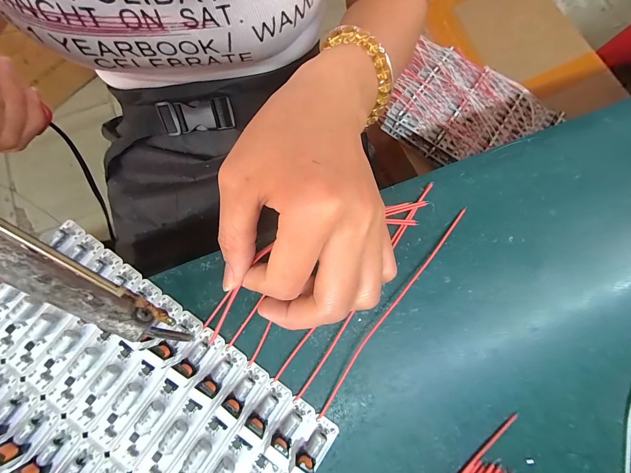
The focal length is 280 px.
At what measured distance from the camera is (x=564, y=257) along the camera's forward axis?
164 mm

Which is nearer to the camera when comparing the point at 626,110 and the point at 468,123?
the point at 626,110

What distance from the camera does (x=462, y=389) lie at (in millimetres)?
152

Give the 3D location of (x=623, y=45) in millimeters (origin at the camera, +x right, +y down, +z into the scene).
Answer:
(1250, -775, 1137)

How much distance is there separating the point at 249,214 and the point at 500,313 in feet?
0.489

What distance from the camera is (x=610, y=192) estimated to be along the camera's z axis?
0.568ft

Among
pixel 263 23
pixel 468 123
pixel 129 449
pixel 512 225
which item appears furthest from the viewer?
pixel 468 123

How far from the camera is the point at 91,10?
17.3cm

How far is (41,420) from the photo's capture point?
0.142m

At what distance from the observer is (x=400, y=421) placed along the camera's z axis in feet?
0.484

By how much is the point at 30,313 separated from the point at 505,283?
0.265 metres

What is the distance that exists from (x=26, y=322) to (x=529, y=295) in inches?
11.06

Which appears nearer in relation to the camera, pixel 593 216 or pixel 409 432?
pixel 409 432

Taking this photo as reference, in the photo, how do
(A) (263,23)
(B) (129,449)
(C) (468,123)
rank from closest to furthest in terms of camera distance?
(B) (129,449) < (A) (263,23) < (C) (468,123)

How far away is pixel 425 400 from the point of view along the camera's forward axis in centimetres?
15.0

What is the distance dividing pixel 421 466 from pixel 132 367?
0.522ft

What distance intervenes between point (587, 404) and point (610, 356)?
0.029m

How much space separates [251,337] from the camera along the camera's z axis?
155 millimetres

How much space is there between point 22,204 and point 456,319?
4.259 feet

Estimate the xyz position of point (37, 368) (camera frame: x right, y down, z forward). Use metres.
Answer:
(-0.148, 0.070, 0.149)

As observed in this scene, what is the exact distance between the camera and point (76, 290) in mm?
109

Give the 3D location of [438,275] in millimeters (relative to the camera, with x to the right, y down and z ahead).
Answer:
(71, 22, 162)
